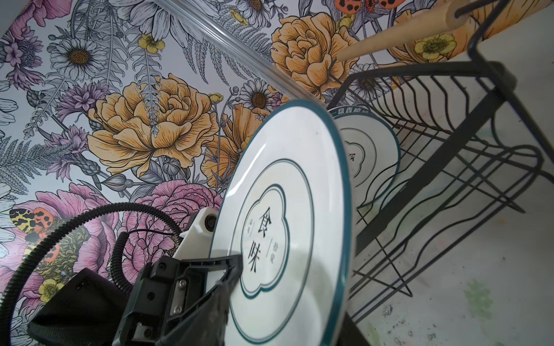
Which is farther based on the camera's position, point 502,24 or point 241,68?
point 241,68

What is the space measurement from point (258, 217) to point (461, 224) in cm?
26.5

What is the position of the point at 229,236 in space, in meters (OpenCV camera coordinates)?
(-0.042, 0.050, 0.195)

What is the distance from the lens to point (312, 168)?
102 mm

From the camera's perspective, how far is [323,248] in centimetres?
8.0

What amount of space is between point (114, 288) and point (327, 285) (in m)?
0.250

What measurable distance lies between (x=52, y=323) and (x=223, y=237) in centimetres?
16.0

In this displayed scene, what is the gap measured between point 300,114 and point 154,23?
2.420ft

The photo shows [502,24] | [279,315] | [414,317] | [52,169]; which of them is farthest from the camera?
[52,169]

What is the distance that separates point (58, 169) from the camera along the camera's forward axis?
526 millimetres

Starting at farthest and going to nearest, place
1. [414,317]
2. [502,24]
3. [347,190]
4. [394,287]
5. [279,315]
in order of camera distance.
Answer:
[502,24] > [394,287] > [414,317] > [279,315] > [347,190]

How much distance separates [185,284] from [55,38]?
2.525 feet

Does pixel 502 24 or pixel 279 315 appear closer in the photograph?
pixel 279 315

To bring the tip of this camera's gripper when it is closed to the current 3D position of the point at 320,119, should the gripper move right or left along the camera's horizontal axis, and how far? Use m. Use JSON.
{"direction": "right", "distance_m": 0.025}

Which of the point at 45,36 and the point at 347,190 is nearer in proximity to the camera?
the point at 347,190

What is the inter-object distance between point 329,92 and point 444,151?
57.1 centimetres

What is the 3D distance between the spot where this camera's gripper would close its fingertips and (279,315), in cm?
2.1

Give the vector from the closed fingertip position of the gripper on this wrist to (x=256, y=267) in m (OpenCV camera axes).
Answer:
(-0.010, 0.008, 0.048)

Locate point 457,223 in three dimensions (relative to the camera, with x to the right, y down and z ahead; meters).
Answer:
(0.235, 0.047, 0.244)

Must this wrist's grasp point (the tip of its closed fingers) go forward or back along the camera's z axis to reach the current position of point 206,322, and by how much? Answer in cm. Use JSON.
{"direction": "back", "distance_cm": 2.7}

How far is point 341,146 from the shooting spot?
0.078 m

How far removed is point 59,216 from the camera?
1.720 ft

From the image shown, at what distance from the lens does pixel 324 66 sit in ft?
1.842

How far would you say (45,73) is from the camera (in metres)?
0.522

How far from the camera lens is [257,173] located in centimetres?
17.7

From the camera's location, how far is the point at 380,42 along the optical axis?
0.223m

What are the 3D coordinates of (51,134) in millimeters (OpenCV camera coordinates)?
(-593, -126, 523)
